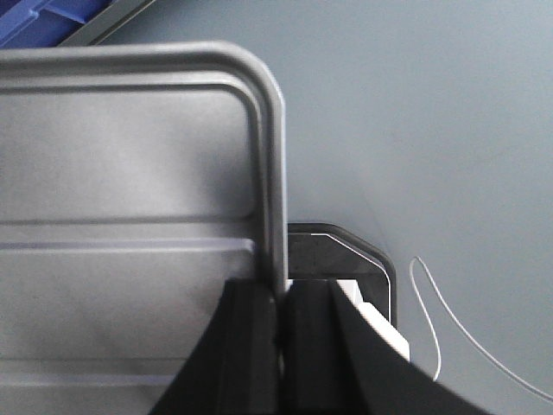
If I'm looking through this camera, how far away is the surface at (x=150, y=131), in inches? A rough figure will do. Approx. 5 inches
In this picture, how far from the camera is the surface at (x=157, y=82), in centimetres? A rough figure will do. Approx. 11 centimetres
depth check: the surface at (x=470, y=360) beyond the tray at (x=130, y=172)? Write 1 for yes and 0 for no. 1
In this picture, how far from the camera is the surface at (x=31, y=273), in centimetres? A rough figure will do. Approx. 13 centimetres
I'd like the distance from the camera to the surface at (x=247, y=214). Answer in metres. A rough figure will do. Approx. 0.12 metres
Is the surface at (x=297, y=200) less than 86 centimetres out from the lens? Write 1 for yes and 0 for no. 0
